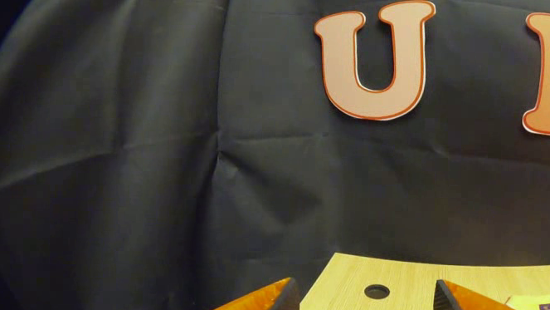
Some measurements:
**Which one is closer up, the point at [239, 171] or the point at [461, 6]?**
the point at [461, 6]

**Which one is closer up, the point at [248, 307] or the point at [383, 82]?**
the point at [248, 307]

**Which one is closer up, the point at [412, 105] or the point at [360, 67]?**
the point at [412, 105]

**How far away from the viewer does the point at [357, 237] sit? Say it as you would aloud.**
seventy centimetres

